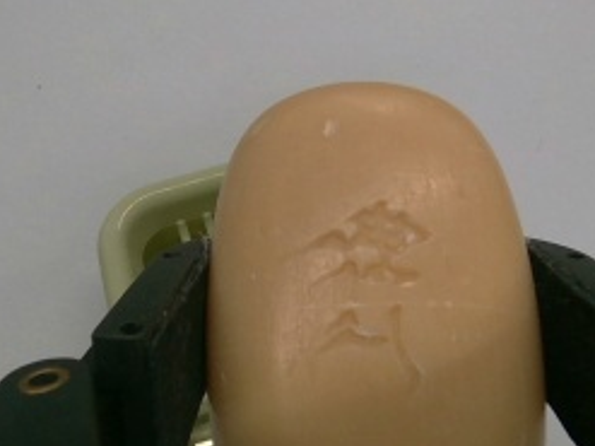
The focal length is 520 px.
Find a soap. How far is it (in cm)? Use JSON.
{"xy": [376, 386], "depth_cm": 7.0}
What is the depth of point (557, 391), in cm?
8.2
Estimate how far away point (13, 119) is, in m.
0.210
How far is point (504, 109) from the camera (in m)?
0.221
